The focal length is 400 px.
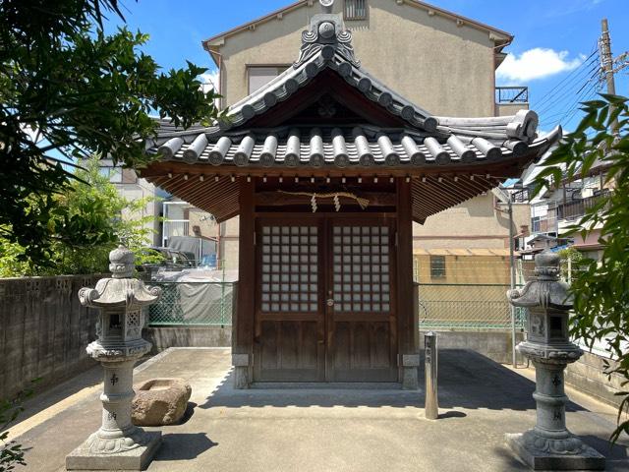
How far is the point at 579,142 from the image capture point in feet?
5.35

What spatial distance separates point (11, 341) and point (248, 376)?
4.96m

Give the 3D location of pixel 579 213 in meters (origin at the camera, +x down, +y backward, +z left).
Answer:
(-1.46, -26.58, -17.51)

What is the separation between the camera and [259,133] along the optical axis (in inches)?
257

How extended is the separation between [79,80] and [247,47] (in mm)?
18964

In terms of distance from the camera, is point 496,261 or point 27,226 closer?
point 27,226

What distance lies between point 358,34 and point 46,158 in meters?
20.0

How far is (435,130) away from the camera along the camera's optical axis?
6.34 metres

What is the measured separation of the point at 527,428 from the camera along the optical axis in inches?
202

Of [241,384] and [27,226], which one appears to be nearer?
[27,226]

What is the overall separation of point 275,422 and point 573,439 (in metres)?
3.44

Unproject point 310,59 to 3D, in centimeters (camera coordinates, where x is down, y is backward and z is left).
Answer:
(-300, -683, 8)

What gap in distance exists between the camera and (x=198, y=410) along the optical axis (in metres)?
5.70

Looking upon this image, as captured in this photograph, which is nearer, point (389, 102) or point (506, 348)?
point (389, 102)

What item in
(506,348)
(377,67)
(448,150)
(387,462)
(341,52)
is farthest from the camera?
(377,67)

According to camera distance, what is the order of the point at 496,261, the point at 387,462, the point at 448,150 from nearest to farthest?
the point at 387,462
the point at 448,150
the point at 496,261

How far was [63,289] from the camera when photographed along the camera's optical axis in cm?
973

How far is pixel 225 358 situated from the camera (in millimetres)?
9516

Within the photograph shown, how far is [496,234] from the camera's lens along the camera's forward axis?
60.4 ft

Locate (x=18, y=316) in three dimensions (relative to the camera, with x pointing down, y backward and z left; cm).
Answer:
(160, -805, 594)

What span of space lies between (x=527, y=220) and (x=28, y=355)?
20092 millimetres

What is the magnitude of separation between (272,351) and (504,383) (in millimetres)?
4200

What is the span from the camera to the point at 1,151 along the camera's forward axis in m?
1.66
